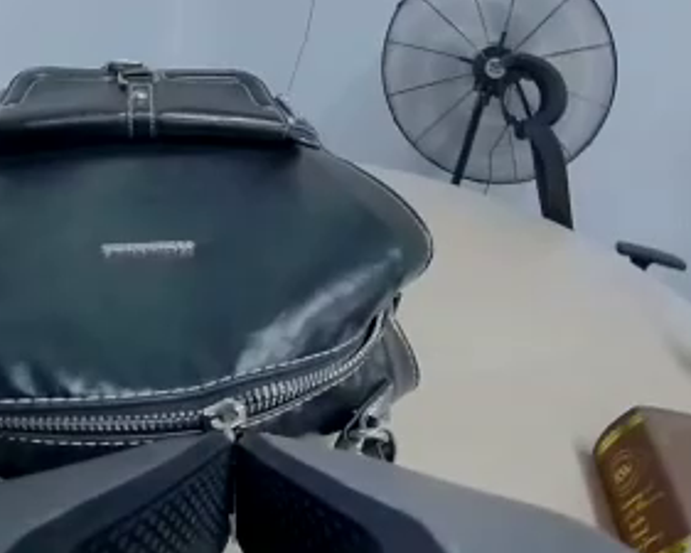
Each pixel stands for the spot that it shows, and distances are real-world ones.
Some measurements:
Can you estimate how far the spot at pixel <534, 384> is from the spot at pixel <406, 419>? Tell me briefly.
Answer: About 0.12 m apart.
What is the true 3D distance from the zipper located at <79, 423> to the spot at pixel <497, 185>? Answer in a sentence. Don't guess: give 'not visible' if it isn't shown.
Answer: I get 1.61 m.
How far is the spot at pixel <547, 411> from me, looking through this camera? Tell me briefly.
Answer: About 0.25 m from the camera.
